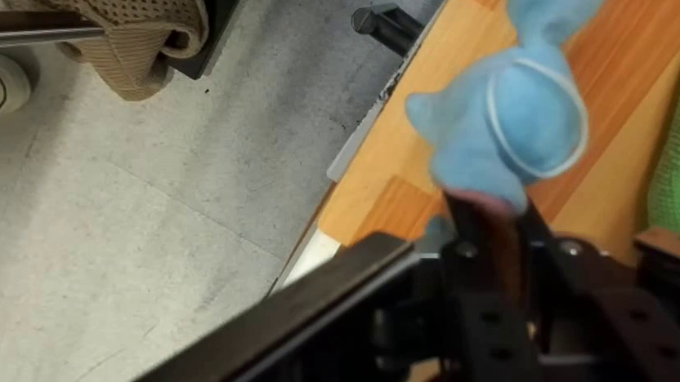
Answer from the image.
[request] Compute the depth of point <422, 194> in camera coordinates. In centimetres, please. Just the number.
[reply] 22.4
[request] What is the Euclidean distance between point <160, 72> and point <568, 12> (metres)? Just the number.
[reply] 0.717
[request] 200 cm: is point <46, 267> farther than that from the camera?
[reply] no
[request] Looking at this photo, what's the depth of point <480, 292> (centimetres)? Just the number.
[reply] 10.9
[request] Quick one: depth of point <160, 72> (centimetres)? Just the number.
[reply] 79.2
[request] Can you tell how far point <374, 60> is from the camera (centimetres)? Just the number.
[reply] 76.7
